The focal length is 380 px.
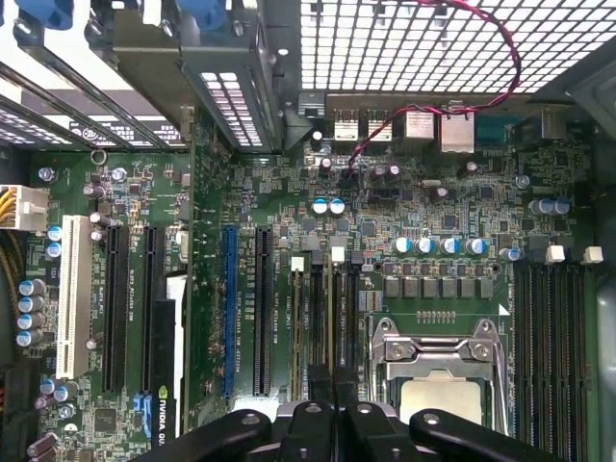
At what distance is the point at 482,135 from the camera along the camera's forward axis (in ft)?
0.700

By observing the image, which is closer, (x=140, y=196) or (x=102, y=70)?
(x=102, y=70)

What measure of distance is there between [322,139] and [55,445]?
22.5 cm

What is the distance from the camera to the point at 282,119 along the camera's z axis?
0.198 metres

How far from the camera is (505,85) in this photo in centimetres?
17.3

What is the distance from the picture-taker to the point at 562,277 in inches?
8.24

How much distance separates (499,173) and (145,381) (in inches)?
8.97

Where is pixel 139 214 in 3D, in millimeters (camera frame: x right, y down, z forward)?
(-94, -13, 214)

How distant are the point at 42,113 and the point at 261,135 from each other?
0.310 ft

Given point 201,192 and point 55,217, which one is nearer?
point 201,192

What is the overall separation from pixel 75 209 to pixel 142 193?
0.039 m

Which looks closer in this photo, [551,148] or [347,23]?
[347,23]

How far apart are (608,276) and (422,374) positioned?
0.117 m

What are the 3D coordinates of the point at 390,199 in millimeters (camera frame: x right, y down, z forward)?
(46, -20, 211)

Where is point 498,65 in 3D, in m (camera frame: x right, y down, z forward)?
(0.079, -0.070, 0.156)

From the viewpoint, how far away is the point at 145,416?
0.645ft

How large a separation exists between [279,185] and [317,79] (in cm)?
6.5

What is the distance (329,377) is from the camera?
5.81 inches

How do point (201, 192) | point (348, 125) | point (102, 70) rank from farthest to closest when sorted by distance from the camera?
point (348, 125) → point (201, 192) → point (102, 70)

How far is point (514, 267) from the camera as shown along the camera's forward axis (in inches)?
8.35

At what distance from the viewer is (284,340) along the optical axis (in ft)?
0.691

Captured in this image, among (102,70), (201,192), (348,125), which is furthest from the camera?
(348,125)

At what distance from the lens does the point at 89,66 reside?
12.3 centimetres
